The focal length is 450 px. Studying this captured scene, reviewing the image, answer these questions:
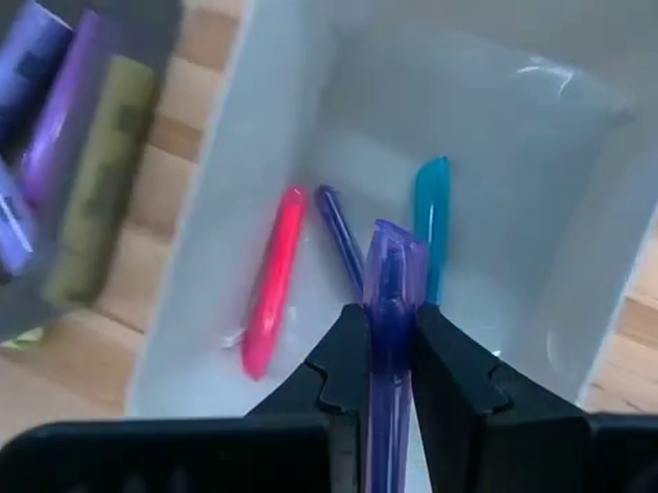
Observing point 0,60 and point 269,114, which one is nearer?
point 269,114

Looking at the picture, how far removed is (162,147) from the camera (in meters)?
0.22

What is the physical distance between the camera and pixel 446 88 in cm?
19.1

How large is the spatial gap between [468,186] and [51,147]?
0.19 meters

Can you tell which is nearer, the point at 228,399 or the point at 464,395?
the point at 464,395

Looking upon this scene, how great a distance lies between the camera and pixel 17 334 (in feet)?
0.66

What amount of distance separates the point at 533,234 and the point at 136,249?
188mm

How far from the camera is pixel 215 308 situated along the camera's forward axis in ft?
0.58

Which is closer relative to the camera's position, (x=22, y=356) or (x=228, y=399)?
(x=228, y=399)

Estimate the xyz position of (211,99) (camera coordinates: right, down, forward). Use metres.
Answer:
(-0.055, -0.070, 0.214)

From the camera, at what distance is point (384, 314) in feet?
0.31

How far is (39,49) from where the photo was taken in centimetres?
20.7

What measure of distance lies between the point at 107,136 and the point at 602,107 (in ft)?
0.71

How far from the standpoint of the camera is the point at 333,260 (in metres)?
0.20

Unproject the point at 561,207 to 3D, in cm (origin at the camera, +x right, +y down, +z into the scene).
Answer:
(10.0, -1.7, 18.6)

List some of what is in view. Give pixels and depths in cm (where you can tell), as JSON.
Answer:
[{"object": "pink marker", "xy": [273, 280], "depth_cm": 20.2}, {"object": "teal marker", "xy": [432, 206], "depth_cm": 19.1}, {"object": "purple marker", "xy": [392, 280]}, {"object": "dark blue marker", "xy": [342, 240], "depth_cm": 20.0}]

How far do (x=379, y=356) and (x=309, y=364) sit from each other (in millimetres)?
25

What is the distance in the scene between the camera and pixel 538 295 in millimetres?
189
